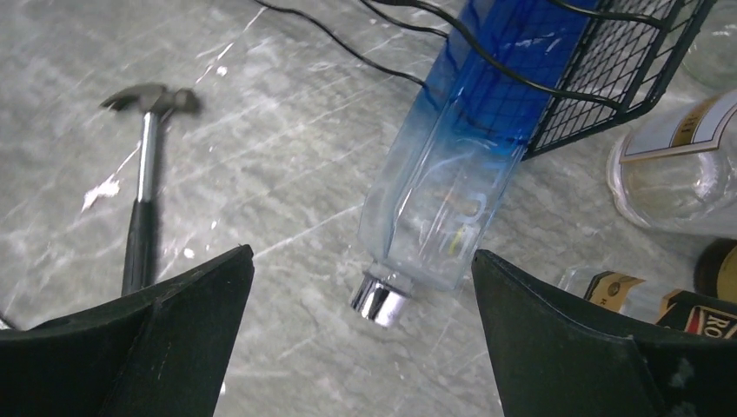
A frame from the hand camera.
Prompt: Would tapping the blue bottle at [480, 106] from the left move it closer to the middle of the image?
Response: No.

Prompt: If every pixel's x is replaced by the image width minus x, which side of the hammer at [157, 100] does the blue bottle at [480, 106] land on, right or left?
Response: Left.

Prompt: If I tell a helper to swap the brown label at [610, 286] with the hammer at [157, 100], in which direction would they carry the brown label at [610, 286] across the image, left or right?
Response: Left.

